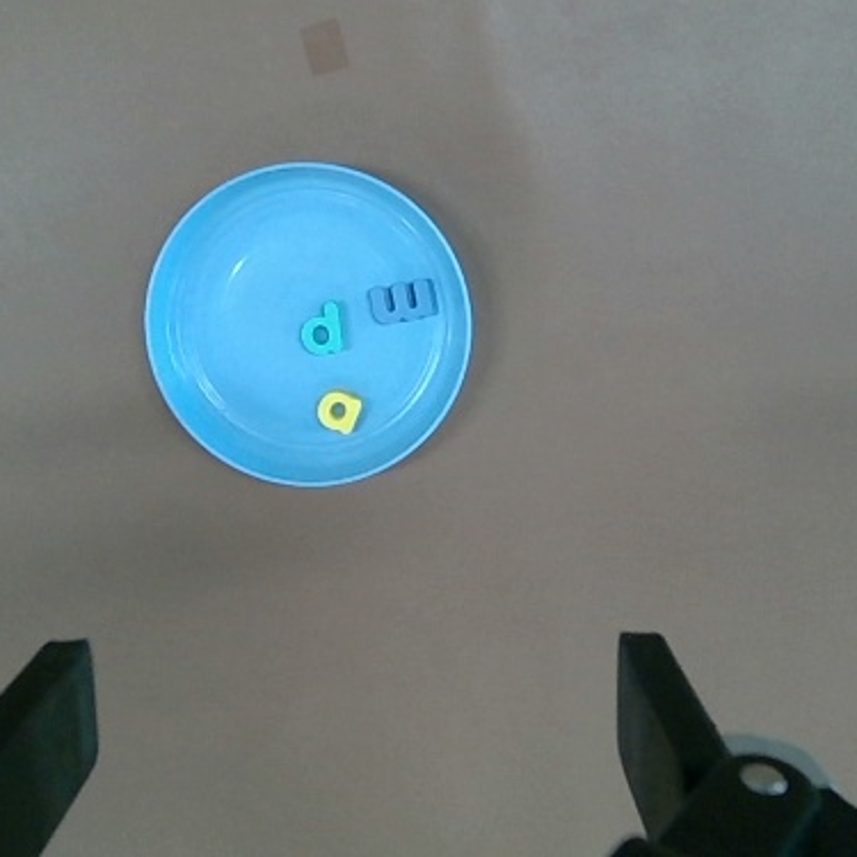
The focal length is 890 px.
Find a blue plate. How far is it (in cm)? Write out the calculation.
Location: (309, 295)
Endpoints: (193, 209), (424, 440)
Size in the image = sqrt((424 - 193)**2 + (440 - 209)**2) = 327 px
Real size ~ 19.7 cm
Depth = focal length * real size / size in the image = 890 * 19.7 / 327 = 53.6 cm
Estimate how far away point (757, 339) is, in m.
0.554
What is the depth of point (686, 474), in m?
0.566
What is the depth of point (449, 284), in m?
0.536
